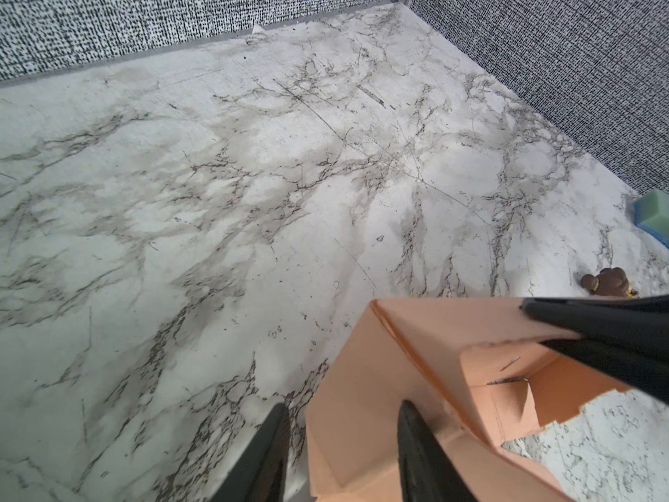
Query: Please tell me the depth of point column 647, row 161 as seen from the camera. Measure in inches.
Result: approx. 19.0in
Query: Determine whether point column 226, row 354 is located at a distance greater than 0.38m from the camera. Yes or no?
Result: no
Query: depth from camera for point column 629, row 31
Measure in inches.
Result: approx. 16.7in
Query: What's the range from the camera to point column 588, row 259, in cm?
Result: approx. 33.1cm
